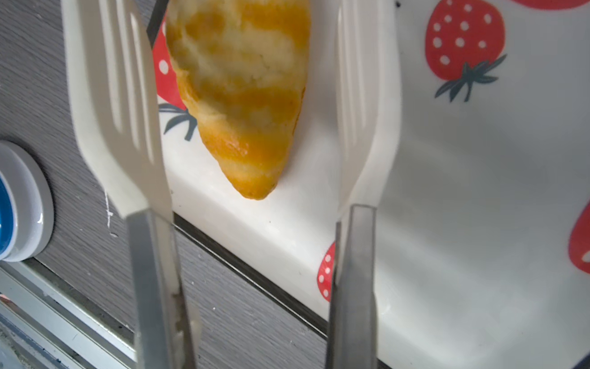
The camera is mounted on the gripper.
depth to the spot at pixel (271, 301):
18.8cm
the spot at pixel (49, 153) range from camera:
20.5cm
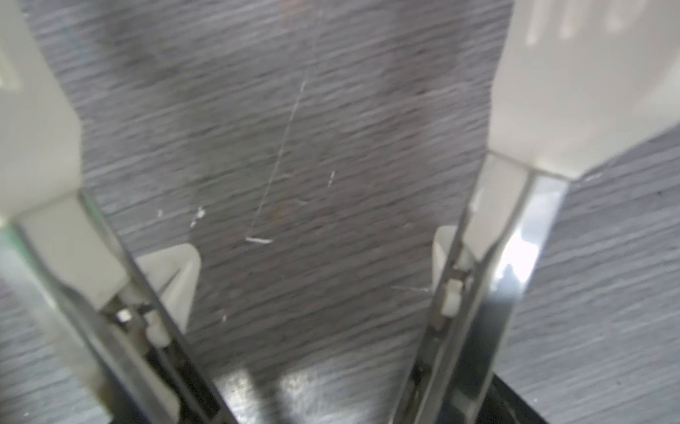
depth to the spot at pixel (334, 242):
9.5cm
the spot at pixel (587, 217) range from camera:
10.1cm
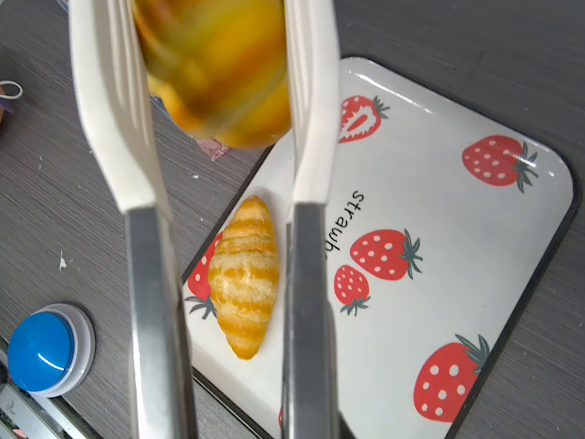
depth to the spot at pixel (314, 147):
7.8cm
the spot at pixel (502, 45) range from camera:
41.2cm
